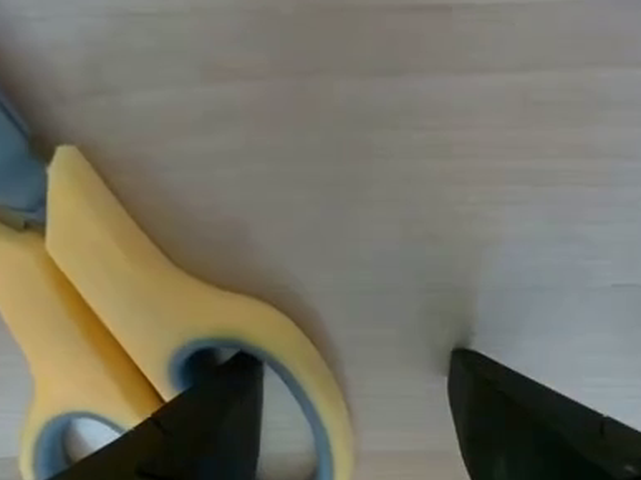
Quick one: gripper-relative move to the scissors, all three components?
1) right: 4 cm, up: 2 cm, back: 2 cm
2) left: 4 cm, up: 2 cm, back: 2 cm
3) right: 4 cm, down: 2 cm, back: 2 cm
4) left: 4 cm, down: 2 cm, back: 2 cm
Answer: 2
